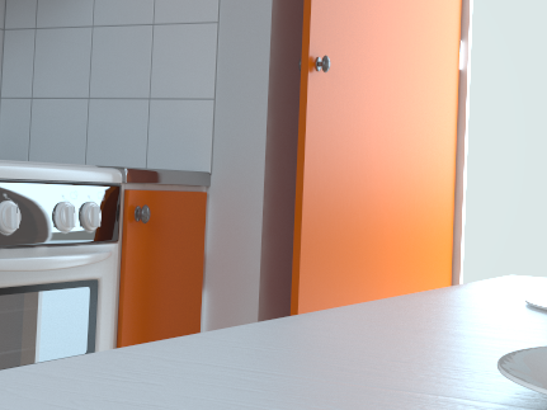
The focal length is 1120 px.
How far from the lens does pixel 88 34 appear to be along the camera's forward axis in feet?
9.42

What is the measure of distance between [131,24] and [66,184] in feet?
2.44

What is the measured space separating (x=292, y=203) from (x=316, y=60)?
383 mm

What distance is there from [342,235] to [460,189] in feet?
2.36

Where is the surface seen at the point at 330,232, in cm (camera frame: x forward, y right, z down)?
(270, 14, 7)

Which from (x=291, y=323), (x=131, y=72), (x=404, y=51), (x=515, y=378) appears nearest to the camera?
(x=515, y=378)

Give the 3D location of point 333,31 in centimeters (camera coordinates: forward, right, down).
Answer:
(267, 14, -41)

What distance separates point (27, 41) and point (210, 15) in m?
0.57

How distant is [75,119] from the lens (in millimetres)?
2887

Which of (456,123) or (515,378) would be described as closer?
(515,378)

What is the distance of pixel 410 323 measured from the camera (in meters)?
0.63

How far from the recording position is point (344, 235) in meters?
2.76

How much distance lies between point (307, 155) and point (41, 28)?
2.81 feet

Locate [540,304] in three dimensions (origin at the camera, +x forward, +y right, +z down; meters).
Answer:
(0.75, 0.17, 0.06)

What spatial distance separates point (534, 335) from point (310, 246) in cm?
202

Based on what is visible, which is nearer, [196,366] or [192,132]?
[196,366]

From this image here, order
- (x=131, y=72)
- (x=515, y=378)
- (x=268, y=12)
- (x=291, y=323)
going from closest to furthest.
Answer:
(x=515, y=378) < (x=291, y=323) < (x=268, y=12) < (x=131, y=72)

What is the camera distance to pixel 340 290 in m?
2.76

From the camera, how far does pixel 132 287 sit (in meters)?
2.43

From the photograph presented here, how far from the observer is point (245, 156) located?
8.76 ft

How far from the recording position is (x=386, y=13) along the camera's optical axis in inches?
114

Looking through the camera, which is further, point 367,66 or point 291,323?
point 367,66

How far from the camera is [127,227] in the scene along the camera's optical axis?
2403 millimetres
